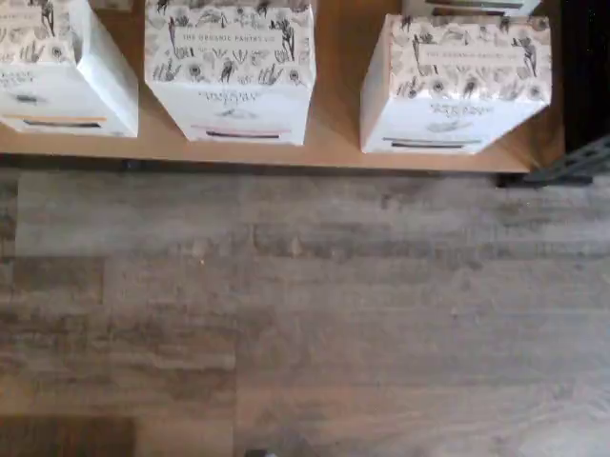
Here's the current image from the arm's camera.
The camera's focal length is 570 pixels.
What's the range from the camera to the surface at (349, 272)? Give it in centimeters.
Approximately 65.9 centimeters.

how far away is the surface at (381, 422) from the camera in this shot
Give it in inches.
Approximately 25.4 inches.

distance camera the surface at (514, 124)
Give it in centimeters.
Approximately 48.4 centimeters.

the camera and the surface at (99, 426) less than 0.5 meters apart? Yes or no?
No.

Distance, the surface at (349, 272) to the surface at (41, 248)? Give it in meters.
Approximately 0.345 meters.

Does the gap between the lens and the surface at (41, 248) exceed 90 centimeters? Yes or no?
No.

